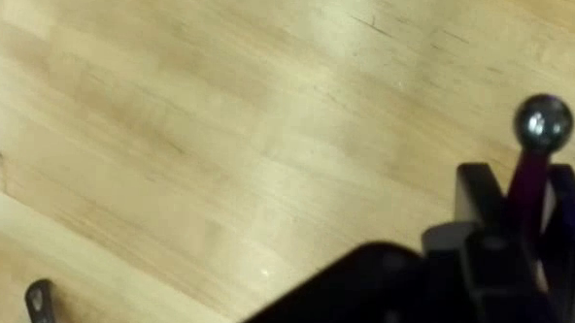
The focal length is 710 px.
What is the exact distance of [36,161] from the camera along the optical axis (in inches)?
20.11

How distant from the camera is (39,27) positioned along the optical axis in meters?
0.50

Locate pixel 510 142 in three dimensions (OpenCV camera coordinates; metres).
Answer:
(0.137, -0.012, 0.425)

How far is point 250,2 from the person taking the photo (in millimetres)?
462

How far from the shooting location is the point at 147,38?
483 mm

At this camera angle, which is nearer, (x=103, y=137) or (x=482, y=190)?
(x=482, y=190)

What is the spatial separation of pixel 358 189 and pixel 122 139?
0.529ft

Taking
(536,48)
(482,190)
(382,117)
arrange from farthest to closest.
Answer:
(382,117) → (536,48) → (482,190)

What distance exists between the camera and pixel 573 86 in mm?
412

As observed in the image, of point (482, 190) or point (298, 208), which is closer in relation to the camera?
point (482, 190)

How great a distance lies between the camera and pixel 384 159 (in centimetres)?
44.8

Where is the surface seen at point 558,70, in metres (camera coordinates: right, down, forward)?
(0.164, -0.056, 0.413)

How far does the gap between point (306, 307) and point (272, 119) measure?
0.36m

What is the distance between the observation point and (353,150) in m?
0.45

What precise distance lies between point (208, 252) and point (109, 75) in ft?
0.44

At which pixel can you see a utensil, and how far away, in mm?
(544, 123), 139 mm

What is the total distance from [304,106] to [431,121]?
8.2 centimetres

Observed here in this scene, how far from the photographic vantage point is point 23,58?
50.8cm
